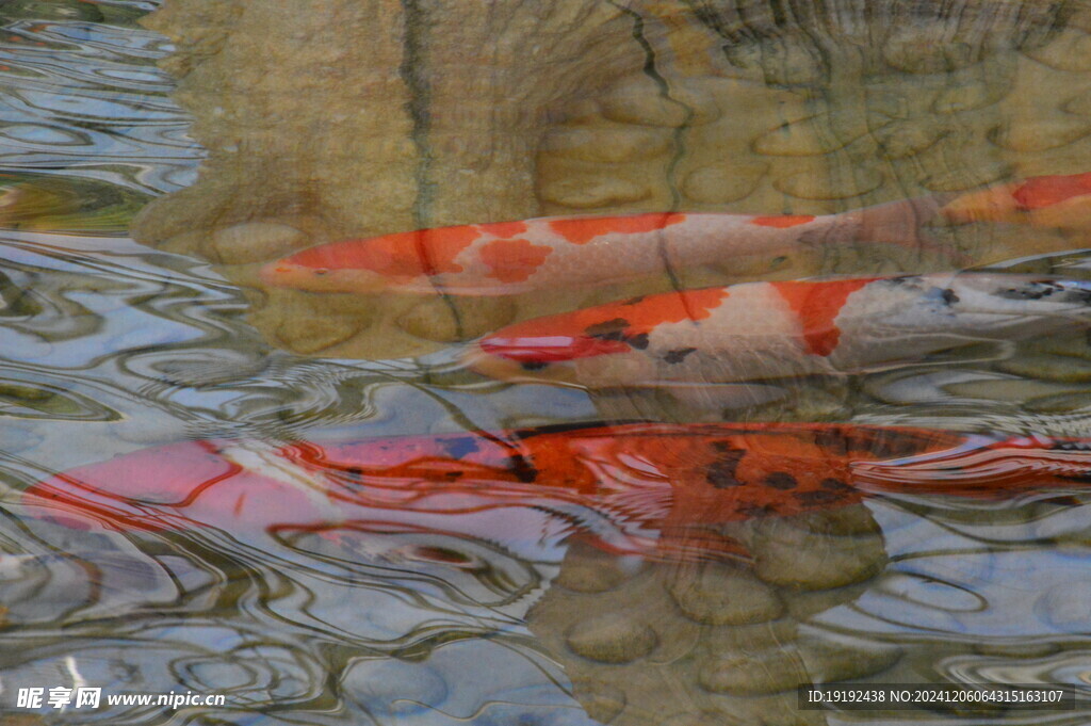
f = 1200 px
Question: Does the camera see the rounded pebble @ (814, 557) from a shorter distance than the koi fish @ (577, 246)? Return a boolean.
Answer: true

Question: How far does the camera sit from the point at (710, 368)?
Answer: 86.5 cm

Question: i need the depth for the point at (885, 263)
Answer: 94.7 cm

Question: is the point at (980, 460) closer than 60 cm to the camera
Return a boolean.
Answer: false

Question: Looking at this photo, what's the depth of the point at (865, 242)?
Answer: 97.5 cm

